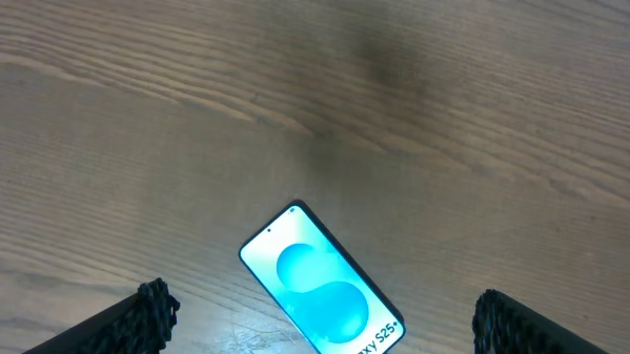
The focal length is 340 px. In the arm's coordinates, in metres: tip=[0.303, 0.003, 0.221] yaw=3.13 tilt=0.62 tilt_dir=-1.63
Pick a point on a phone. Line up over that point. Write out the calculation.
Phone: pixel (338, 309)
Going straight down, the gripper lands at: (313, 266)
Gap right in the picture ≈ 0.022 m
Gap up in the picture ≈ -0.039 m
Picture right, in the arm's axes = (cos(yaw), sin(yaw)) = (cos(3.13), sin(3.13)) = (-1.000, 0.012)
Picture up, in the arm's axes = (-sin(yaw), cos(yaw)) = (-0.012, -1.000)
Move = gap right · picture right + gap up · picture up = 0.022 · (-1.000, 0.012) + (-0.039) · (-0.012, -1.000) = (-0.022, 0.039) m
New position = tip + move = (0.303, 0.003) + (-0.022, 0.039) = (0.281, 0.042) m
Distance to move = √((-0.022)² + 0.039²) = 0.045 m
Lined up already (within 0.02 m)? 0.045 ≥ 0.02, so no
